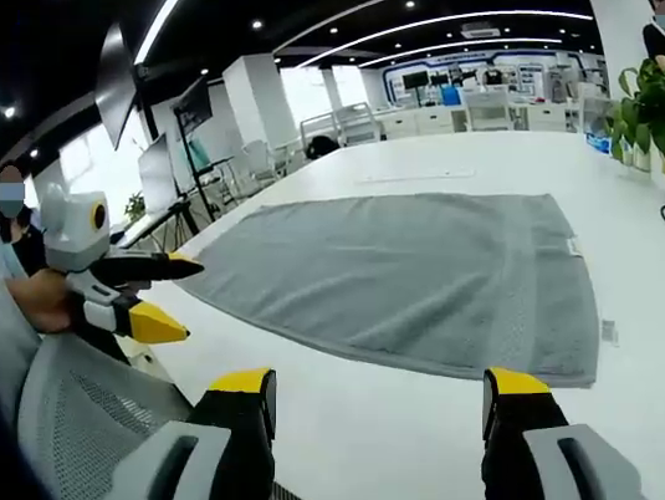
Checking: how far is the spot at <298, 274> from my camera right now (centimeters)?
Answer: about 35.9 cm
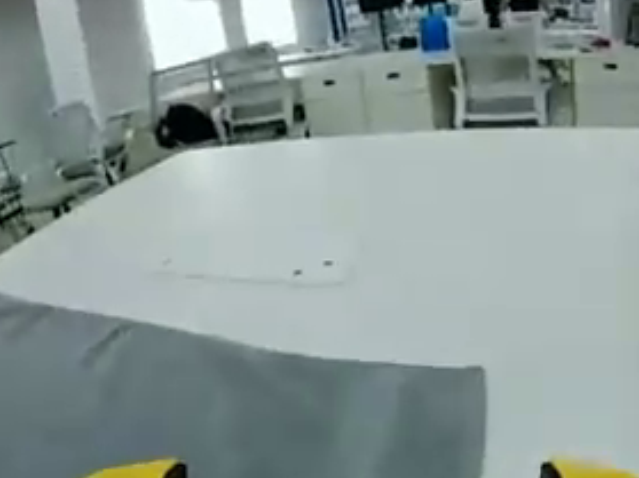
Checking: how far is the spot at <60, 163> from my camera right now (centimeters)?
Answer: about 326.3 cm
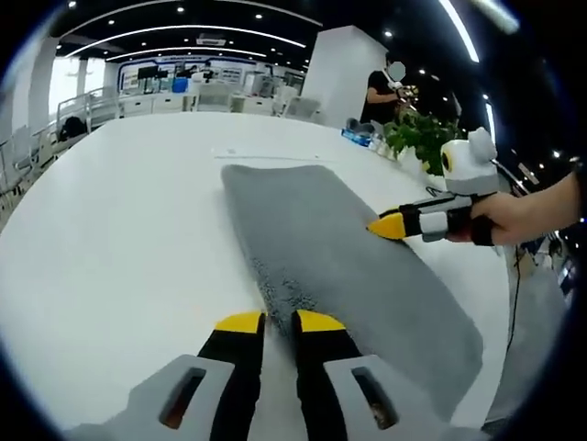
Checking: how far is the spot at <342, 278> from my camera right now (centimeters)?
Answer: about 14.4 cm
